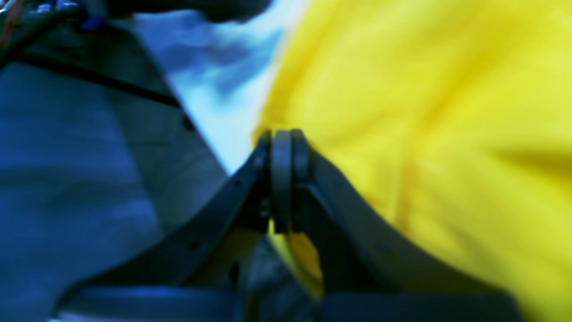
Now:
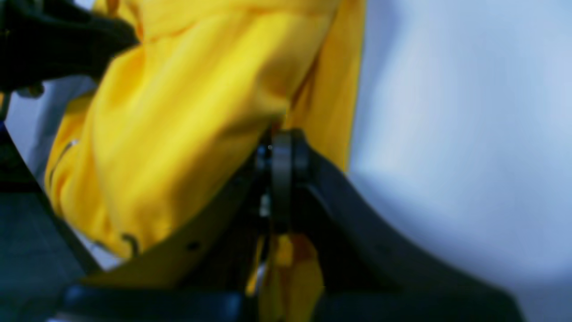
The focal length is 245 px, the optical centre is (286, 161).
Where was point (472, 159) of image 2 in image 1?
out of view
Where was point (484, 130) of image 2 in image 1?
out of view
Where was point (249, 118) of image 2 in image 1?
out of view
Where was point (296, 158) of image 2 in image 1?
on the gripper
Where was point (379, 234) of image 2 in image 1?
on the gripper
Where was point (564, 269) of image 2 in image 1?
out of view
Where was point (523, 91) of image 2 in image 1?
out of view
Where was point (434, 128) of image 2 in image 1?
out of view
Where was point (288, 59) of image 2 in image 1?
out of view
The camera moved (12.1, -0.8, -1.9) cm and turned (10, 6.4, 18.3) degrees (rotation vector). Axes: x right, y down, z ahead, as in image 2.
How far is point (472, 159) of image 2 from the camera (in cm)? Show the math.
Match in image 1: out of view, so can't triangulate
Estimated depth ≈ 9.8 cm
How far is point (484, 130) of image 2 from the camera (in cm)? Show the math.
Match in image 1: out of view, so can't triangulate
Estimated depth ≈ 9.7 cm
